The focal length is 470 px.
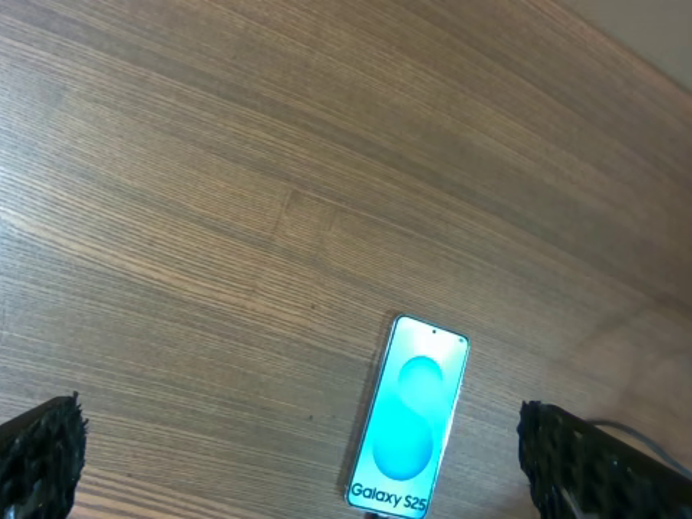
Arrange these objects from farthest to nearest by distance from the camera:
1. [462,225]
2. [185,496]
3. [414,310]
[462,225], [414,310], [185,496]

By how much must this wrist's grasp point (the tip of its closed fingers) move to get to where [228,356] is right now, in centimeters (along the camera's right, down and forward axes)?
(-7.3, 3.3, 22.4)

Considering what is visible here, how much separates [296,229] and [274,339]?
8.2cm

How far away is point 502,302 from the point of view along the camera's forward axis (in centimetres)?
41.4

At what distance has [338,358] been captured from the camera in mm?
350

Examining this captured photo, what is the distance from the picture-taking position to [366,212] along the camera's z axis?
37.1 centimetres

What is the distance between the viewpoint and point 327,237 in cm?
35.6

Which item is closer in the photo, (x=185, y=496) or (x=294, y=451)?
(x=185, y=496)

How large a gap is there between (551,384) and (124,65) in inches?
16.93

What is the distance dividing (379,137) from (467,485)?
11.44 inches

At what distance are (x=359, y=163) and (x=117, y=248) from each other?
0.190 m

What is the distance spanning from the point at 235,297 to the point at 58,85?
0.182 m

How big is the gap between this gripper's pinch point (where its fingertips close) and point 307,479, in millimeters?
270

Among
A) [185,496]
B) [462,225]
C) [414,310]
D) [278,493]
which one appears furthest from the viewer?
[462,225]

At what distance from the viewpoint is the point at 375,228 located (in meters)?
0.372

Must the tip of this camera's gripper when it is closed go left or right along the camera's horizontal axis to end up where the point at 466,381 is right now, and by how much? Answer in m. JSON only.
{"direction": "right", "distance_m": 0.107}

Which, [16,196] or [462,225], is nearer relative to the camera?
[16,196]

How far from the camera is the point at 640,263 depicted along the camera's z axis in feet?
1.593

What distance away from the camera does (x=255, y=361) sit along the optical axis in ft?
1.068

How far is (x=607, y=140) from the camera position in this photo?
48.3 centimetres

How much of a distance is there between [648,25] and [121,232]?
52.1cm

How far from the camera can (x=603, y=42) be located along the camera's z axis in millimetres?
492

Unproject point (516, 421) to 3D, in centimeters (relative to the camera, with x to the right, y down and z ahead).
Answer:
(14.5, 13.9, 40.9)

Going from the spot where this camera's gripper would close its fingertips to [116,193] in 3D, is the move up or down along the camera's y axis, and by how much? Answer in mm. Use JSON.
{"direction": "up", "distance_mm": 78}

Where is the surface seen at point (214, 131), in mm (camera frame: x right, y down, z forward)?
(-95, -91, 329)

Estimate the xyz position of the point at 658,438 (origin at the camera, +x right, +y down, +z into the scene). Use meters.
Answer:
(0.303, 0.175, 0.474)

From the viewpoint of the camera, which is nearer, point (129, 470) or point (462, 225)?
point (129, 470)
